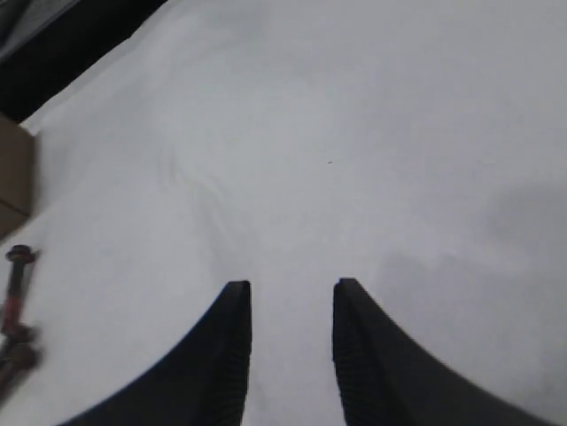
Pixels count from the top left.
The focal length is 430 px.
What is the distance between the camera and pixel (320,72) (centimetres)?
31.0 cm

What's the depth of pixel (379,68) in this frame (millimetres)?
285 mm

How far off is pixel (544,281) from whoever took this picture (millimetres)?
175 mm

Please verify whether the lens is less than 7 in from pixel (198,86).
no

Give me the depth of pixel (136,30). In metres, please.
0.487 m

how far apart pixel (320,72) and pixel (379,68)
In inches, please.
1.8 in

